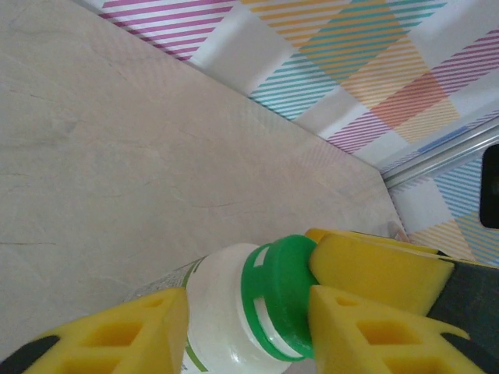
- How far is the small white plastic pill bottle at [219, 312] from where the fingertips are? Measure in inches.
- 0.5 in
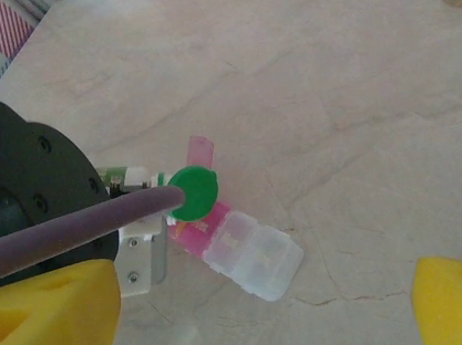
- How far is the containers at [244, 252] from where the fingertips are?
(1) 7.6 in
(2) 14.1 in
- (1) 7.6 in
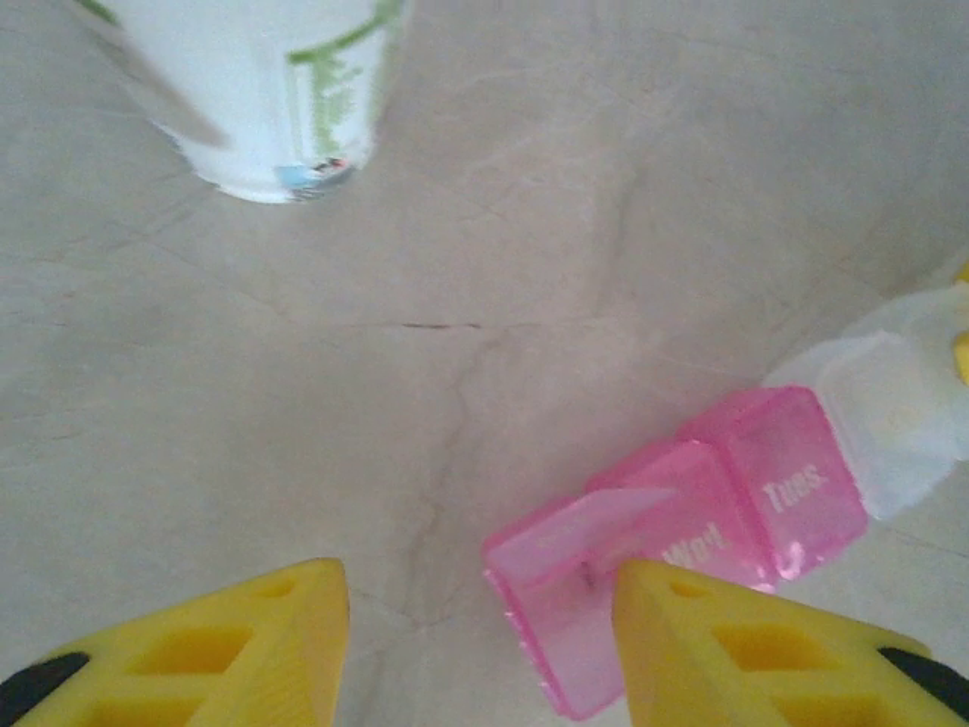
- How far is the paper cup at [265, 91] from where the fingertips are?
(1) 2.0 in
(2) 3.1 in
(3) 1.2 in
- (2) 3.1 in
